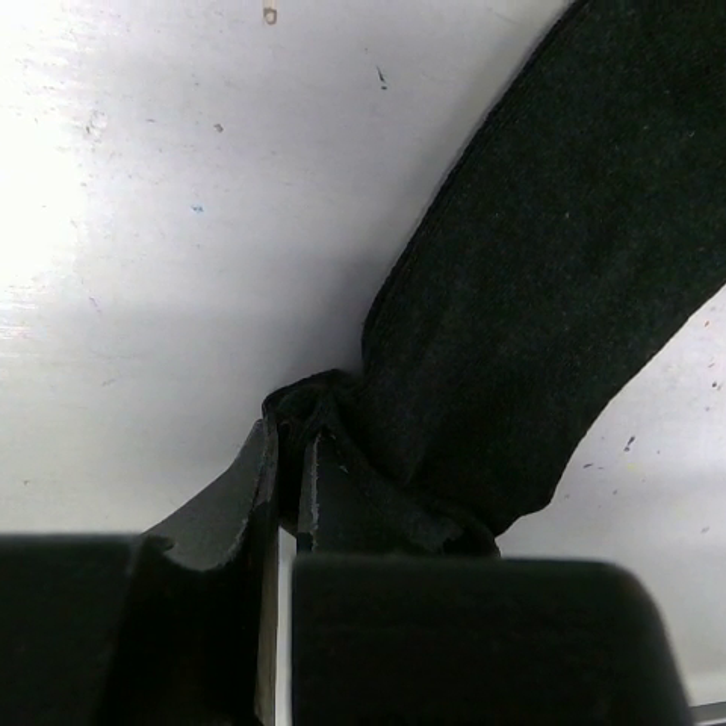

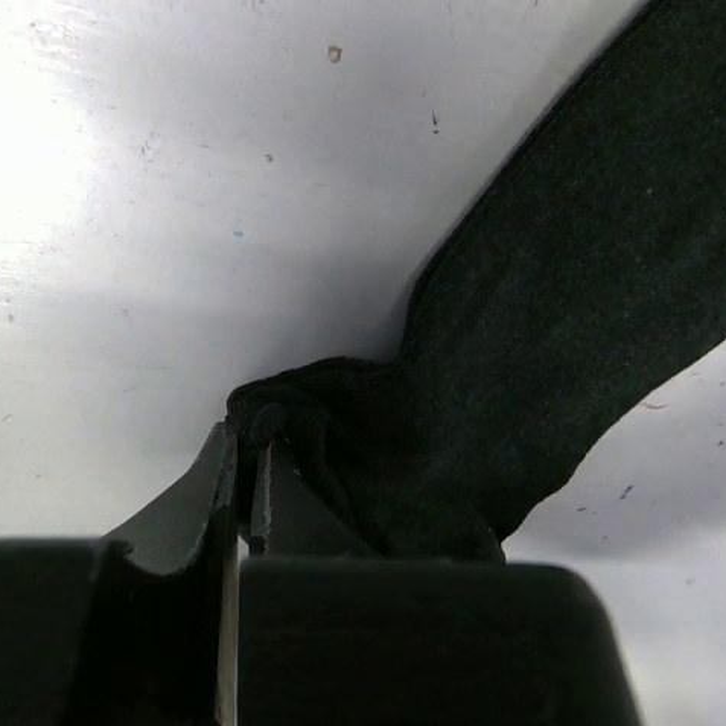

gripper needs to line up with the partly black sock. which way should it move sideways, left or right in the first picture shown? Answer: Right
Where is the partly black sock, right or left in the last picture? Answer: Right
